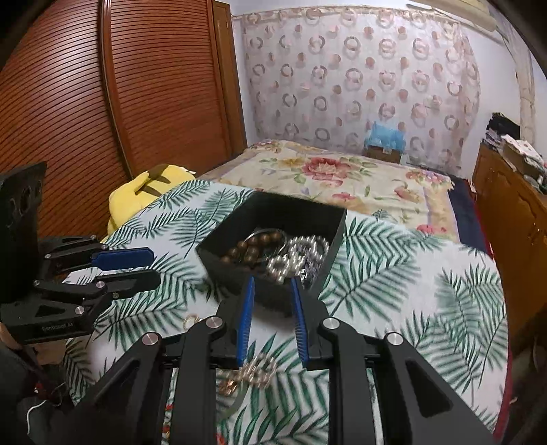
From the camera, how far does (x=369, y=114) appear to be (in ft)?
5.167

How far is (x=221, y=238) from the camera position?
24.6 cm

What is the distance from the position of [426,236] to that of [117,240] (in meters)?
0.549

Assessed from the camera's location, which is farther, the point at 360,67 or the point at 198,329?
the point at 360,67

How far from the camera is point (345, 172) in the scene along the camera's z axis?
1.072 m

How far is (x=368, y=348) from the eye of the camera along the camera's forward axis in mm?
66

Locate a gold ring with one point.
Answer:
(191, 321)

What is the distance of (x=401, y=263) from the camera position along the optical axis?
233 mm

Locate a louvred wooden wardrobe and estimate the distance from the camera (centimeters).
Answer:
[119,102], 58.8 centimeters

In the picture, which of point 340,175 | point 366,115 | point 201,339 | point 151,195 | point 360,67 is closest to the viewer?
point 201,339

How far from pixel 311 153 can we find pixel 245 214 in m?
1.149

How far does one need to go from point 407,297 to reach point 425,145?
1.951m

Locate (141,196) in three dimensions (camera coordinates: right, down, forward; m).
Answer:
(-0.455, -0.119, 0.623)

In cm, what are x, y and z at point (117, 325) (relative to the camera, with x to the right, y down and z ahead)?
(-20.1, 12.2, 19.7)

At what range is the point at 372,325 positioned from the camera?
0.594 ft

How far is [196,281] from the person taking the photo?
25.1cm

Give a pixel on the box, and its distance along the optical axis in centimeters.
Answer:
(273, 212), 29.5 centimeters

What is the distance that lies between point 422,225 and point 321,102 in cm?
157.5

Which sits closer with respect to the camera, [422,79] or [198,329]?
[198,329]

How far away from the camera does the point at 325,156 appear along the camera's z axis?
123.3 cm
